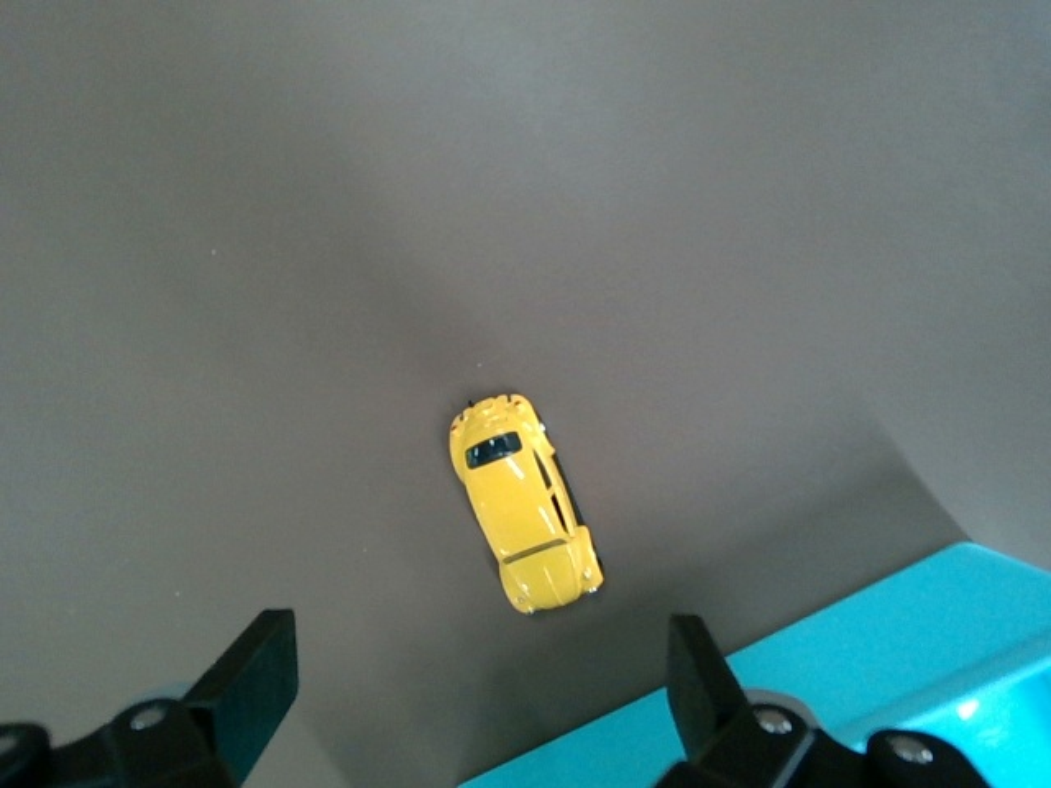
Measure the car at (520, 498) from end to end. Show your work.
Actual span ~ 10.4 cm
Edges: (481, 401), (564, 605)
Span in the image = sqrt((564 - 481)**2 + (605 - 401)**2) = 220 px
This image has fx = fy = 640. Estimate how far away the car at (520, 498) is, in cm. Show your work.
Depth = focal length * actual span / span in the image = 640 * 10.4 / 220 = 30.3 cm
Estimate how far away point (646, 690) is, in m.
0.324
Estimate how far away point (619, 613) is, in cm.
32.0
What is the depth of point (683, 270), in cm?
29.8
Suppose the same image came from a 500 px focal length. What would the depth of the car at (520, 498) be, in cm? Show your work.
Depth = focal length * actual span / span in the image = 500 * 10.4 / 220 = 23.6 cm
